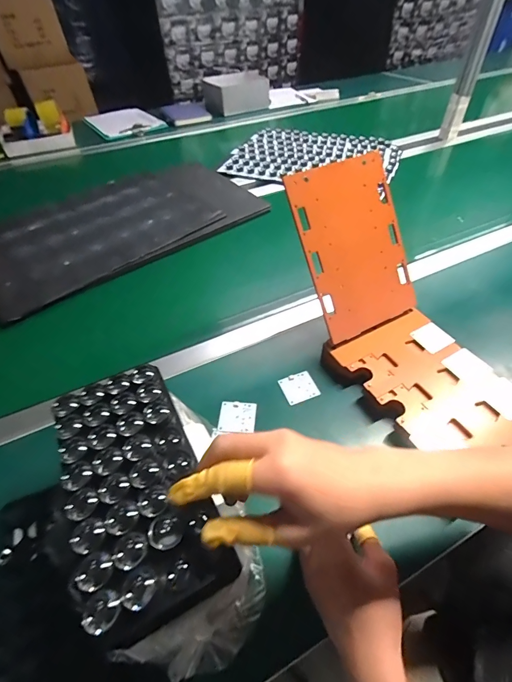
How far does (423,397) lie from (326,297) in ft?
0.594

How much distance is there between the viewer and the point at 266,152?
1008 millimetres

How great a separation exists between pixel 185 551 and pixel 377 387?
0.998 feet

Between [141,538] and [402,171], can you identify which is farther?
[402,171]

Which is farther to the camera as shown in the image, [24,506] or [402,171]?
[402,171]

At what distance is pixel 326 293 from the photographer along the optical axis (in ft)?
1.565

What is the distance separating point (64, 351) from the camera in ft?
2.359

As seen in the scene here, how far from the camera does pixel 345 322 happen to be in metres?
0.490

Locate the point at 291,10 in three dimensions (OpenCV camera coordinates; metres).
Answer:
(0.224, -2.067, 2.115)

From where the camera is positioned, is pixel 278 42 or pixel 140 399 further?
pixel 278 42

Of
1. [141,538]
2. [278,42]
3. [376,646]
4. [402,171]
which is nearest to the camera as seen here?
[141,538]

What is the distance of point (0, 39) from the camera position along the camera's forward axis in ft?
5.844

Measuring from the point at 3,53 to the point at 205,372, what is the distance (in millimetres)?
2370

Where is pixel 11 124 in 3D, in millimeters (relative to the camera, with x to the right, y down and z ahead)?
(-754, -669, 1079)

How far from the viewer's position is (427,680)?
357 millimetres

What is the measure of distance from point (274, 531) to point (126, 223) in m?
0.730

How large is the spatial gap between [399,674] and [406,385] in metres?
0.283

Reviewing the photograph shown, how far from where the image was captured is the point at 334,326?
19.11 inches

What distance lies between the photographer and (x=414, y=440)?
0.400 m

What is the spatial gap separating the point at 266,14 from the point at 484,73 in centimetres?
139.8

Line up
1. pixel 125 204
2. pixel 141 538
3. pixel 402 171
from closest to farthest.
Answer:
pixel 141 538 < pixel 125 204 < pixel 402 171

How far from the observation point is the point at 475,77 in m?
1.479

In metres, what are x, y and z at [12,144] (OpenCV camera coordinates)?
(-0.722, -0.585, 1.039)
